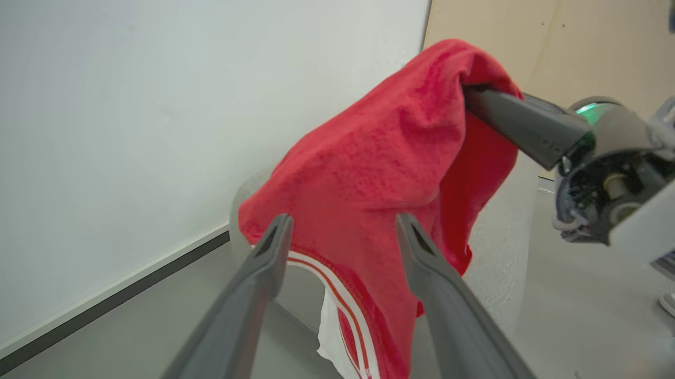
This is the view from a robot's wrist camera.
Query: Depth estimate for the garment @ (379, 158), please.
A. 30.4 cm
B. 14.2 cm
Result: B
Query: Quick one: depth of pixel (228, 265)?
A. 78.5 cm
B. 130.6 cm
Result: A
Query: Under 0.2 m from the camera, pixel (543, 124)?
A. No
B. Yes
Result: B
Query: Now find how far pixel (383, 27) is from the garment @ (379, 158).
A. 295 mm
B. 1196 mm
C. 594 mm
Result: B
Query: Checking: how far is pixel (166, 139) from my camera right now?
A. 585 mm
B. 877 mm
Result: A
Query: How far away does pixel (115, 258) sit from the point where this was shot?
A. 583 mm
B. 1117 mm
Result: A
